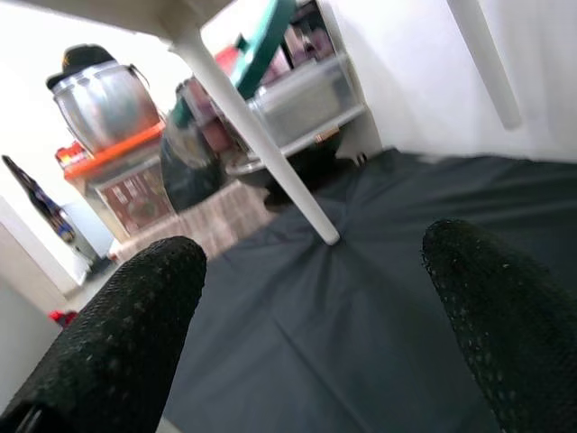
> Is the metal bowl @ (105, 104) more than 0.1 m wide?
Yes.
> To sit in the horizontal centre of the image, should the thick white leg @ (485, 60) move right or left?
Left.
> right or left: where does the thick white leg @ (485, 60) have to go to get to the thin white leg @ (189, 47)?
Left.
